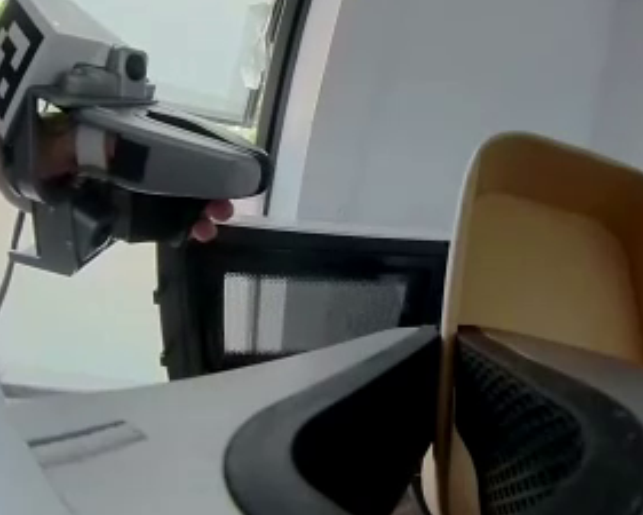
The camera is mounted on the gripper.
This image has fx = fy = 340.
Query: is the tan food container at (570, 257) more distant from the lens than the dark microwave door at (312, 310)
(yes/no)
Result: no
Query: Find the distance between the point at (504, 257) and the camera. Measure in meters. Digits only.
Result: 0.142
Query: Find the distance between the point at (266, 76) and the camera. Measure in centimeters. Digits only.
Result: 83.1
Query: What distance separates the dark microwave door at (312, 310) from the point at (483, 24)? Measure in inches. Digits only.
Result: 31.0
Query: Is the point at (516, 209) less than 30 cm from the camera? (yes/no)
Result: yes
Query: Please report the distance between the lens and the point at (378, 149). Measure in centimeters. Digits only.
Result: 73.7
